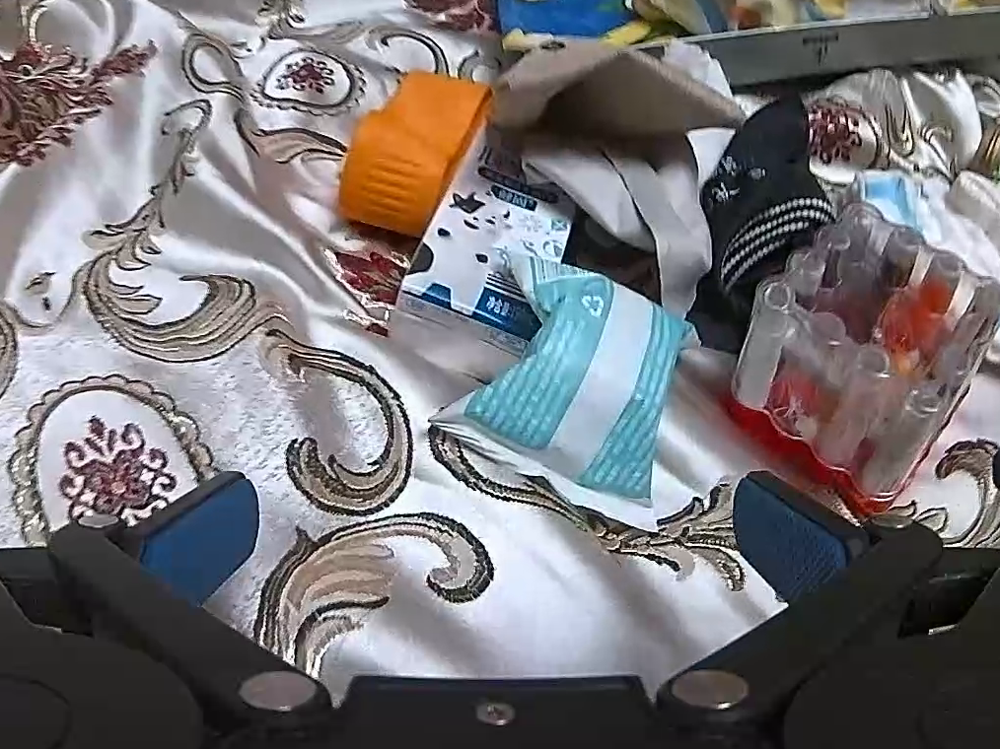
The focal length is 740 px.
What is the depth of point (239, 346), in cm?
23.9
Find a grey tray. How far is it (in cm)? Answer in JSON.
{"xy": [872, 50], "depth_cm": 38.0}
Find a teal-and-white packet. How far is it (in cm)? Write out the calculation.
Position in the image: (575, 400)
Edges: (544, 466), (620, 286)
Apparent span = √((620 - 544)² + (466 - 286)²) = 195 px
True span ≈ 6.1 cm
Depth = focal length × true span / apparent span = 740 × 6.1 / 195 = 23.1 cm
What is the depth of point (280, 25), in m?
0.497
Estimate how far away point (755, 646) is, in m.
0.066
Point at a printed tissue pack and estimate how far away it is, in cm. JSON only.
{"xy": [477, 252], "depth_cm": 27.3}
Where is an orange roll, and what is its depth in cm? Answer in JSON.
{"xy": [412, 160], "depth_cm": 29.1}
